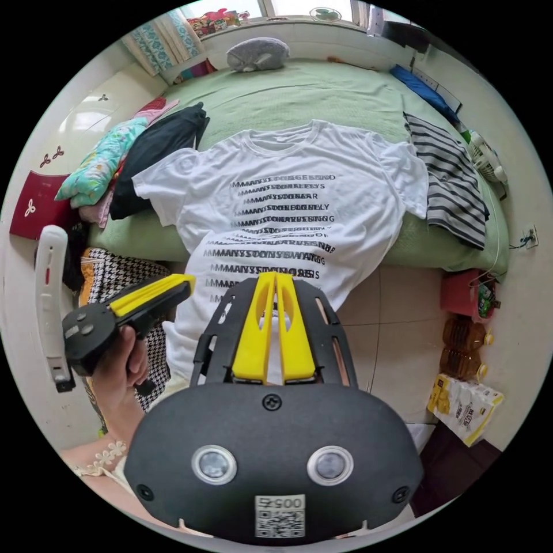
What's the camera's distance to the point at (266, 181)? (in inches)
The point at (266, 181) has a depth from the camera of 13.4 in.
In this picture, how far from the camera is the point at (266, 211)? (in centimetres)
The camera is separated from the point at (266, 211) by 33.4 cm.
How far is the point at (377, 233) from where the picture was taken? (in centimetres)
Seen from the camera, the point at (377, 233) lies at a depth of 30.5 cm.
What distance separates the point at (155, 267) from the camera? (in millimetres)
Measured from the camera, the point at (155, 267) is 710 mm away.
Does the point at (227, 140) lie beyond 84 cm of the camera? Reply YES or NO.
NO
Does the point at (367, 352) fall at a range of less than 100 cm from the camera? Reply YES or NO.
YES
